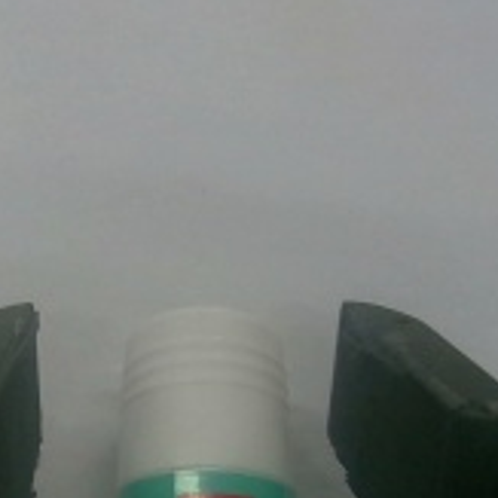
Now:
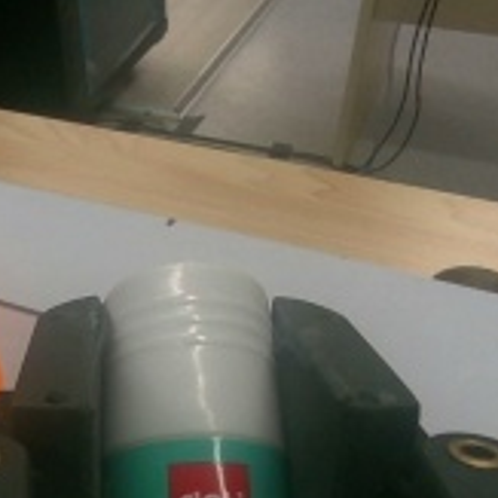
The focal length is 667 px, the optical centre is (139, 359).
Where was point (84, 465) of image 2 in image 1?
on the gripper
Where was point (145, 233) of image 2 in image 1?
out of view
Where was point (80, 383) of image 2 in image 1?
on the gripper
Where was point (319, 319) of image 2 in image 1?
on the gripper
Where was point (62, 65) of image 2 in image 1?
out of view
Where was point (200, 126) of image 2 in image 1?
out of view
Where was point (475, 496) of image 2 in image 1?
on the gripper
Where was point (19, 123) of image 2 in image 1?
out of view
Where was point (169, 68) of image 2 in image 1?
out of view
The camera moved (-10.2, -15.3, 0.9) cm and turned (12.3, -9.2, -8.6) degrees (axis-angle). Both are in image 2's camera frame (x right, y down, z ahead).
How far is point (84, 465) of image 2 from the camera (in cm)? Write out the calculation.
Match in image 1: it moves with the camera, so can't triangulate
Depth ≈ 7.8 cm
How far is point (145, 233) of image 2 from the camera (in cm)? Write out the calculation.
Match in image 1: out of view, so can't triangulate
Depth ≈ 33.2 cm
